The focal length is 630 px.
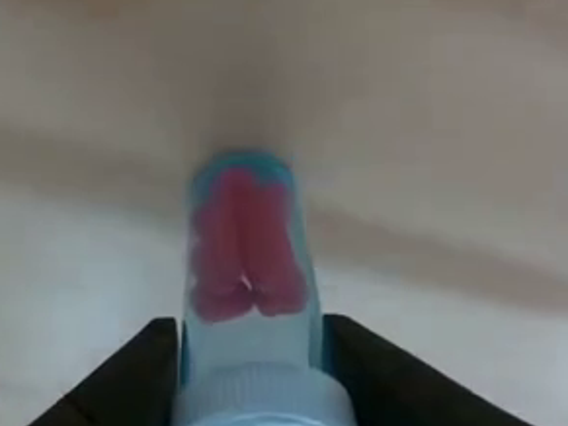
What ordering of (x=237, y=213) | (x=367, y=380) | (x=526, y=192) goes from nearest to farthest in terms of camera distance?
(x=367, y=380) < (x=237, y=213) < (x=526, y=192)

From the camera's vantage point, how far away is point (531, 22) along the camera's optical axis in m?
0.117

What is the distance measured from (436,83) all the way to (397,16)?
0.015m

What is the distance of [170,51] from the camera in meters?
0.112

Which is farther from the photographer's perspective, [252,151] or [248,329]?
[252,151]

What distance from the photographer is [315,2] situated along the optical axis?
11.0 cm

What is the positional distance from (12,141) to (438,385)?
8.9cm

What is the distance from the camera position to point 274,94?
4.71 inches

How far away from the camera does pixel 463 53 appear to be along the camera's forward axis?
0.119 metres

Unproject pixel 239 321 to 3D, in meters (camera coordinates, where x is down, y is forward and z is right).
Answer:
(0.015, 0.089, -0.007)

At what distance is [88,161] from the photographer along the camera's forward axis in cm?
12.4

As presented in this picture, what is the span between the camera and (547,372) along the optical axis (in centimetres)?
17.4

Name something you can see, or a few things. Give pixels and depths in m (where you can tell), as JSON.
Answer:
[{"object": "clear bottle", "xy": [252, 339]}, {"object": "small bottle", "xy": [244, 301], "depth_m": 0.093}]

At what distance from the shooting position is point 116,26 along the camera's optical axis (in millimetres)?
109

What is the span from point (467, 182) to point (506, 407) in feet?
0.257

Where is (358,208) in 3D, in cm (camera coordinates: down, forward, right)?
(-0.1, 13.7, 1.5)

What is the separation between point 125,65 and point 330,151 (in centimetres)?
4.3

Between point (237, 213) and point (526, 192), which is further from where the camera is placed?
point (526, 192)
